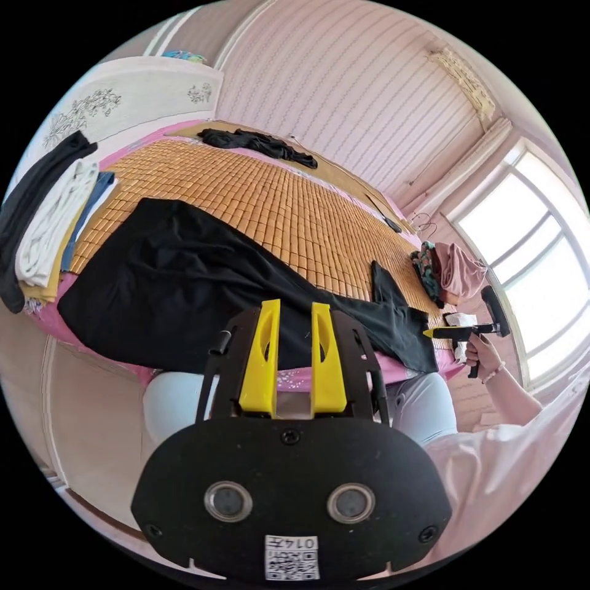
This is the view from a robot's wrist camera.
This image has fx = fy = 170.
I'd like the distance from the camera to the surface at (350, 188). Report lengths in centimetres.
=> It's roughly 130.2 centimetres from the lens.
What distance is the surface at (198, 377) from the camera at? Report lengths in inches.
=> That's 10.4 inches.
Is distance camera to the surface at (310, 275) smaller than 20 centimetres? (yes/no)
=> No
